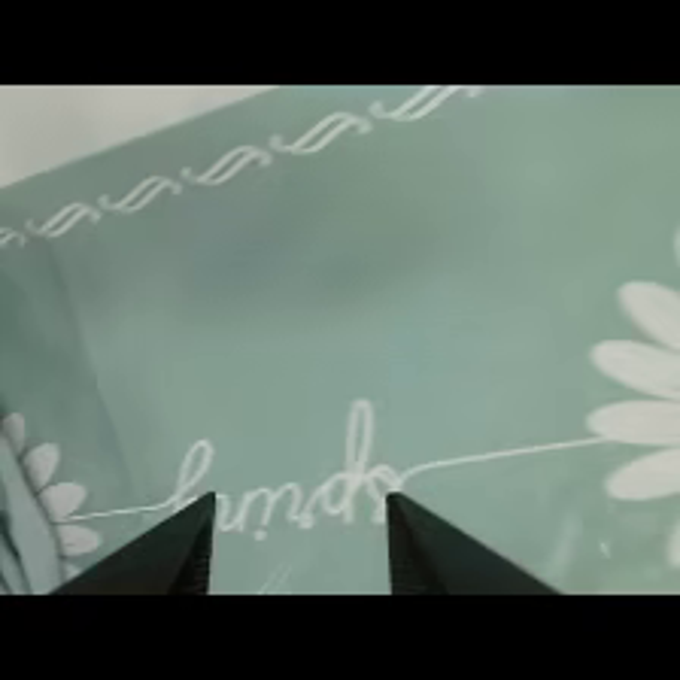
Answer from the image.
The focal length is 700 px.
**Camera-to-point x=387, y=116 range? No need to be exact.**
about 23 cm

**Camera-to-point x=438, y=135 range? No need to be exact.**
about 23 cm

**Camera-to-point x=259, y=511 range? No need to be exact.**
about 28 cm

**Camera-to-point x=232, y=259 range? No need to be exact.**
about 26 cm

